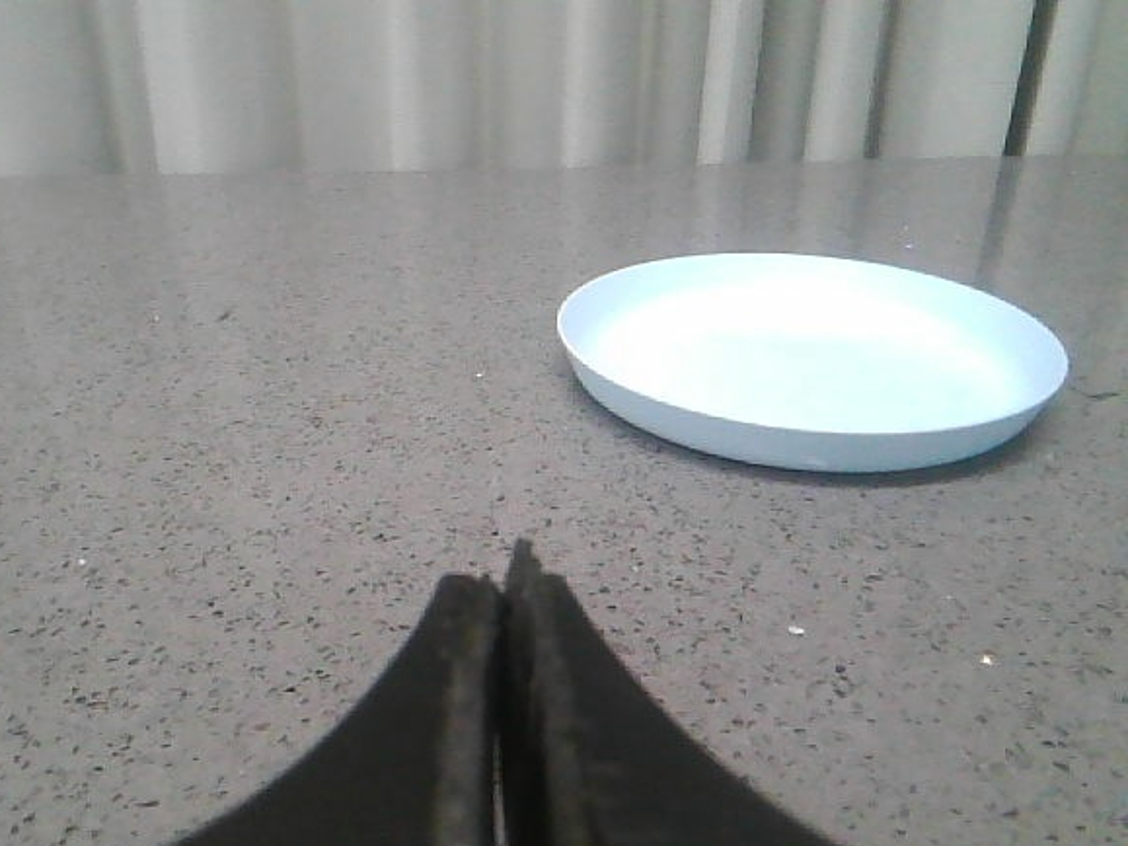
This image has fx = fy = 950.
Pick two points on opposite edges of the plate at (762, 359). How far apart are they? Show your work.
Real size ≈ 17.3 cm
Edge pixels: (563, 342), (1062, 383)
Apparent size = √((1062 - 563)² + (383 - 342)²) = 501 px
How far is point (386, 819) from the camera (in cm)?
6.7
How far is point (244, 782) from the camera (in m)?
0.20
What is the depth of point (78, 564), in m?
0.26
